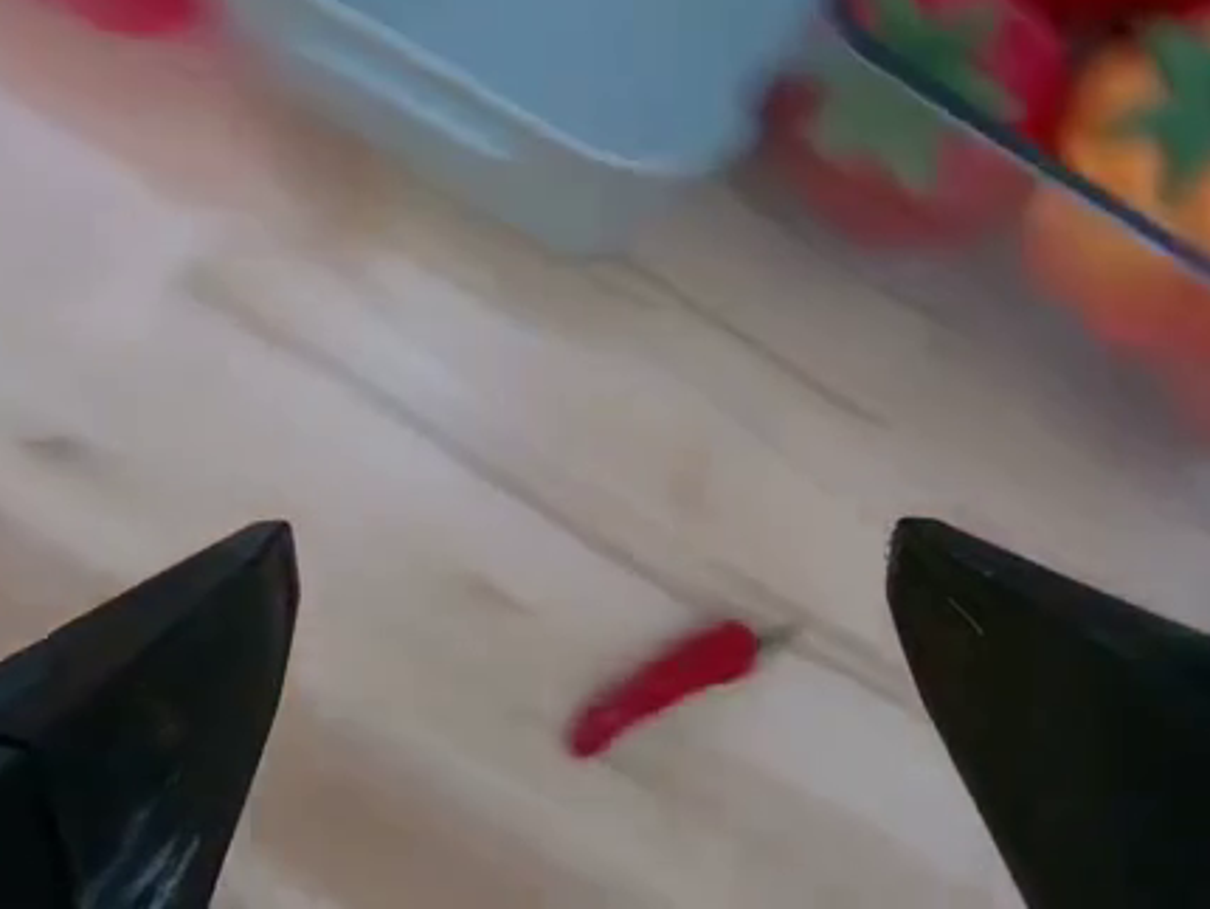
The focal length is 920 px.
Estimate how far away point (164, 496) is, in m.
0.238
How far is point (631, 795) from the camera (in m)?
0.236
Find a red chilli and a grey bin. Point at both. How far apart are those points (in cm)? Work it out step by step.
Red chilli: pixel (713, 657), depth ≈ 23.5 cm
Grey bin: pixel (544, 37), depth ≈ 26.1 cm
Gap in the image plane ≈ 17.6 cm
Depth gap = 26.1 - 23.5 = 2.6 cm
Distance = sqrt(gap in the image plane^2 + depth gap^2) = sqrt(17.6^2 + 2.6^2) = 17.8 cm
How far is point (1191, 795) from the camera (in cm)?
6.5
